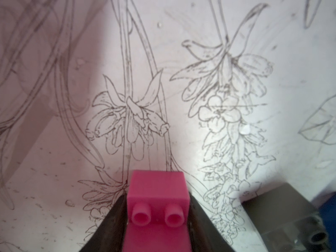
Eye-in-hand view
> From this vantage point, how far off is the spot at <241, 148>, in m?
About 0.086 metres
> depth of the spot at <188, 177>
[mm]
About 91 millimetres
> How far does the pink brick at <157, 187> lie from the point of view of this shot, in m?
About 0.078 metres
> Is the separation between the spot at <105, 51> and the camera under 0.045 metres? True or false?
False
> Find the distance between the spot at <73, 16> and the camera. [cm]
About 5.8 centimetres
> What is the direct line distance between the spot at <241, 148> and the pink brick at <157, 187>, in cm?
About 5.3 centimetres
